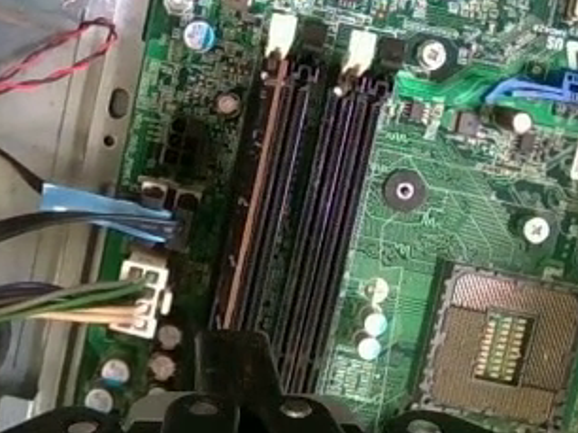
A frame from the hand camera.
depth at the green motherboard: 21 cm.
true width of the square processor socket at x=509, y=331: 4 cm.
